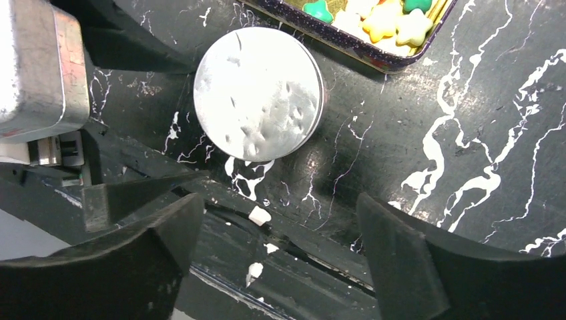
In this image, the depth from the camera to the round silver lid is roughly 17.7 centimeters.
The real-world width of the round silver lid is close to 8.3 centimeters.
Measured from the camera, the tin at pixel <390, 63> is 17.9 centimeters away.
